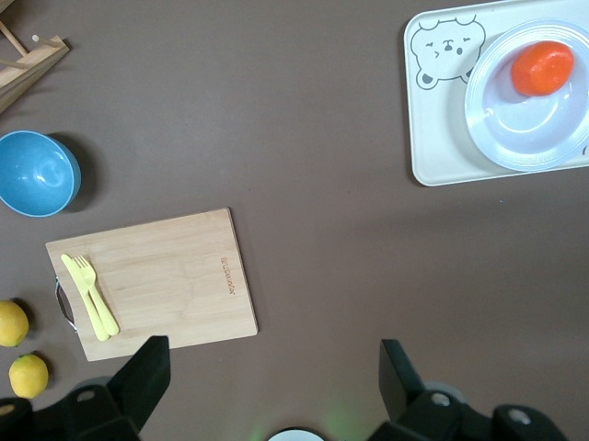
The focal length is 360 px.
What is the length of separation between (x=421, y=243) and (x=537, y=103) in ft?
0.945

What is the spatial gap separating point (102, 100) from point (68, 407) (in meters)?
0.600

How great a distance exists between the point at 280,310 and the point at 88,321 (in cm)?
35.3

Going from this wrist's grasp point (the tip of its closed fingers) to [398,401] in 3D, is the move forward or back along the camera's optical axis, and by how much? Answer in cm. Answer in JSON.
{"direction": "back", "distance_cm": 4.2}

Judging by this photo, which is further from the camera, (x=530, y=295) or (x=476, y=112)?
(x=530, y=295)

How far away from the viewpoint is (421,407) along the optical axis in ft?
0.336

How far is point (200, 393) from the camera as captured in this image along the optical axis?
2.281ft

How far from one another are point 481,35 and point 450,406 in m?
0.614

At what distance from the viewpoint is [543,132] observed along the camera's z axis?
1.891 ft

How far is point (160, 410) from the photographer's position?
0.706 metres

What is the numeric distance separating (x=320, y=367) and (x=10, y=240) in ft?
2.006

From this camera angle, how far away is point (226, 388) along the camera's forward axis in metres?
0.692

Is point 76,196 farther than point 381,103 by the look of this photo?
Yes

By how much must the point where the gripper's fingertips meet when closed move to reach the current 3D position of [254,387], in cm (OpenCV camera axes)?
(-7.3, 25.5, 52.6)

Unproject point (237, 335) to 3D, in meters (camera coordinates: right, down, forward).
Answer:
(-0.109, 0.205, 0.654)

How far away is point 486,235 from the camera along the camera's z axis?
24.25 inches

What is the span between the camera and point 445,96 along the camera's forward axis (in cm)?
56.7

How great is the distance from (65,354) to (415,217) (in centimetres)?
70.5

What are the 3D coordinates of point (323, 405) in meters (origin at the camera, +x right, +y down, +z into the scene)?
(0.051, 0.357, 0.697)

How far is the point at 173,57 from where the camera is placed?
56.3 centimetres

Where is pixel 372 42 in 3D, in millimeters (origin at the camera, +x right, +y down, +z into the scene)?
(117, -285, 554)

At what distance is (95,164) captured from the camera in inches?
23.73

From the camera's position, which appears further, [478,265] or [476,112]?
[478,265]

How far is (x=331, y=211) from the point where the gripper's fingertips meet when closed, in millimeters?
462

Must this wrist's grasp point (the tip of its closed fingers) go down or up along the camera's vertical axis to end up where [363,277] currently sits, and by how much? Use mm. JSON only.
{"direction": "down", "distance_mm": 33}
